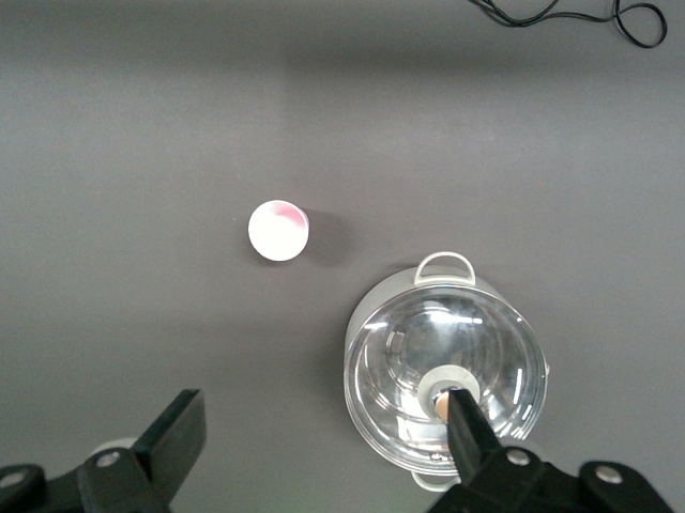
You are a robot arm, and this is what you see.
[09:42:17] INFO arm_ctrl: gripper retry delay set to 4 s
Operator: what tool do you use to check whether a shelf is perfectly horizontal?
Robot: a spirit level
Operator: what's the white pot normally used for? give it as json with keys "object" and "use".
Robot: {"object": "pot", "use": "cooking food"}
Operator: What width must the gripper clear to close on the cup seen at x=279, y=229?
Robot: 78 mm
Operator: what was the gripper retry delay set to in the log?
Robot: 4 s
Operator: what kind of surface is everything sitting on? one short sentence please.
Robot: everything is on a plain, smooth grey surface.
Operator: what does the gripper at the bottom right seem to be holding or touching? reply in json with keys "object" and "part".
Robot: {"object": "glass lid", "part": "knob"}
